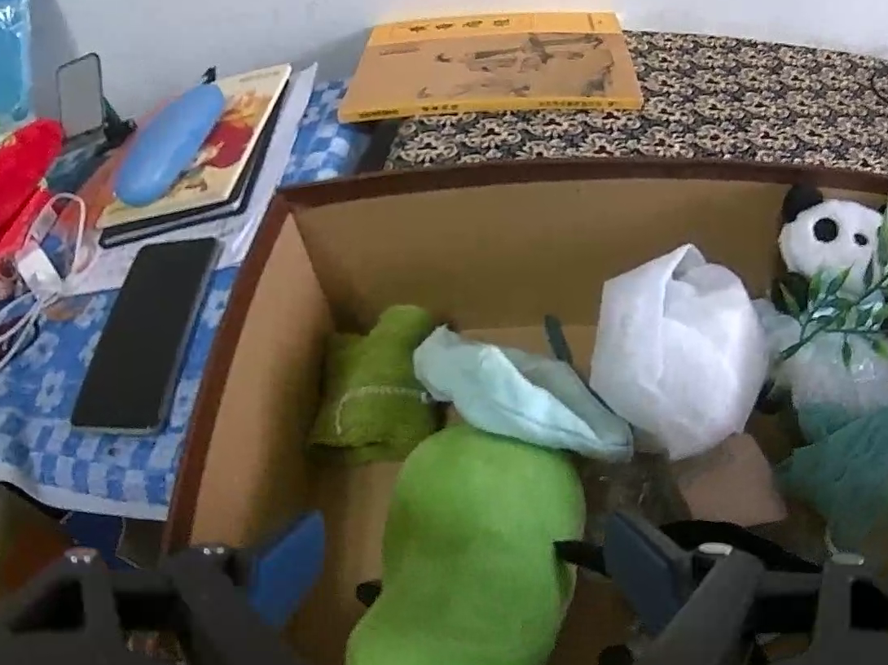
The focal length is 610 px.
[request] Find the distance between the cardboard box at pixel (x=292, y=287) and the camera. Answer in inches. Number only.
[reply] 10.4
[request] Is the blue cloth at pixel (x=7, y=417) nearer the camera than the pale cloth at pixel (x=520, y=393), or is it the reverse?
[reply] pale cloth
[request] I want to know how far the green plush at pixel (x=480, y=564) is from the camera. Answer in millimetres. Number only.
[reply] 178
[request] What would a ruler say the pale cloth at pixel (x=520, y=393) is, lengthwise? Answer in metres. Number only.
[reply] 0.088
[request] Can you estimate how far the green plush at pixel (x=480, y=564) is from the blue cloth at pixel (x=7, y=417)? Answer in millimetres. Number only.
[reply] 384
